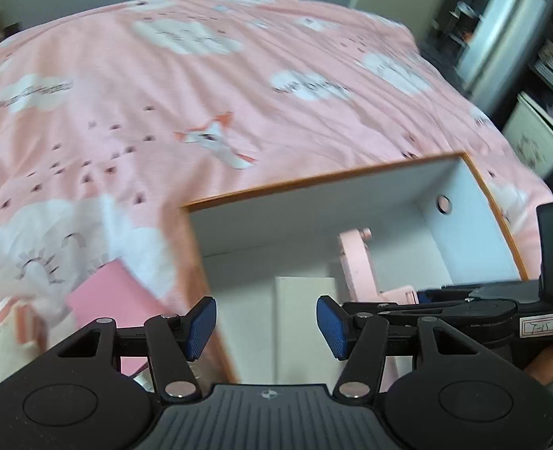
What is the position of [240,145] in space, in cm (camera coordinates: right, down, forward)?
(-4.9, -10.9, 39.0)

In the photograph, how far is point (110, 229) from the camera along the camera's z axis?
28.1 cm

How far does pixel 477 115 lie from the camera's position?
625mm

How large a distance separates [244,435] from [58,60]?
2.283 ft

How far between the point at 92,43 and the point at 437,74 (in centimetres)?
100.7

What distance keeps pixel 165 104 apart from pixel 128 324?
1.082 ft

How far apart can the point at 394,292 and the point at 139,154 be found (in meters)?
0.309

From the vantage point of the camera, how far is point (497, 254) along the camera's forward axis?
0.260m

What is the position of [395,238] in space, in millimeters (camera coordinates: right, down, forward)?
(149, 16, 351)

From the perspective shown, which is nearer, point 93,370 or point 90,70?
point 93,370

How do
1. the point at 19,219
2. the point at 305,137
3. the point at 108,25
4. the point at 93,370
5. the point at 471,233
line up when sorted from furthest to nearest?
the point at 108,25 > the point at 305,137 > the point at 471,233 > the point at 19,219 > the point at 93,370

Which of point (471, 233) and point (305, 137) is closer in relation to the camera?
point (471, 233)

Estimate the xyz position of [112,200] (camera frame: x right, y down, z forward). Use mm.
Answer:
(-178, -28, 286)

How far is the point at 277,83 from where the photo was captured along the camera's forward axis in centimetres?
52.1

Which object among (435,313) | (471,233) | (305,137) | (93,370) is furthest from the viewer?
(305,137)

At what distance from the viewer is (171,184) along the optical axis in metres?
0.303

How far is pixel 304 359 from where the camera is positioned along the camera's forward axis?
241mm

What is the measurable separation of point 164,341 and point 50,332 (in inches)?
10.18

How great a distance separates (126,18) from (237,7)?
17.99 inches

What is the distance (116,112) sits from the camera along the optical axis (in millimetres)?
375

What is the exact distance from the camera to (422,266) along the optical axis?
339 mm

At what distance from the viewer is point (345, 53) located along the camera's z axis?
71.2cm

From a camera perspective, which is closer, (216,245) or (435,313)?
(435,313)
